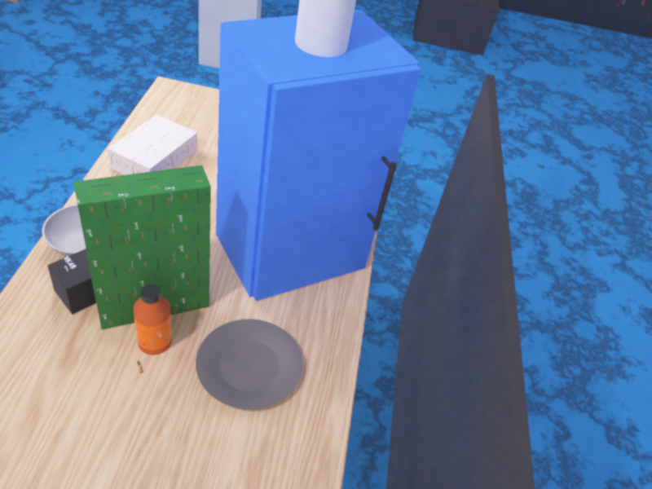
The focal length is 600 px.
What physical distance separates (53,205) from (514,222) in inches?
71.64

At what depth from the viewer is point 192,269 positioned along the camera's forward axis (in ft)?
3.328

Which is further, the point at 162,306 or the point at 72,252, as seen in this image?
the point at 72,252

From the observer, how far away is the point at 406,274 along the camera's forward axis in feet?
7.295

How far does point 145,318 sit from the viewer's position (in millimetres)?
949

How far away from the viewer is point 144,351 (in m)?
1.012

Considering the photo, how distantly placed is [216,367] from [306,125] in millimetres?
430

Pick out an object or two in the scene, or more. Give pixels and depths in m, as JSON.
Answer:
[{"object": "plate", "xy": [248, 363], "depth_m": 1.026}, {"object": "bottle", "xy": [152, 321], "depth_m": 0.952}, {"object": "box", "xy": [147, 239], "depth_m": 0.927}]

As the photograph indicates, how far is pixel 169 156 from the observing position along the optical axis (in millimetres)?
1317

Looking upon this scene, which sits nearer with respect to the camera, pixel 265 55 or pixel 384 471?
pixel 265 55

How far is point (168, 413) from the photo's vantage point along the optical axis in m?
0.946

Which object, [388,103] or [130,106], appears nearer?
[388,103]

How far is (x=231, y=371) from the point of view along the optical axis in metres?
1.011

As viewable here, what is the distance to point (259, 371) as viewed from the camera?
1019 millimetres

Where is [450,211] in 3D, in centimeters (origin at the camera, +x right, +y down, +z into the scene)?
(32.5, -8.6, 157.4)

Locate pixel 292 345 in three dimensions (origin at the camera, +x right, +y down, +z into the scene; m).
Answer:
(-0.059, 0.176, 1.054)

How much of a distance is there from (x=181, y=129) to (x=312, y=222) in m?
0.511

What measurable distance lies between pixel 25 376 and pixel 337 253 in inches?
22.22
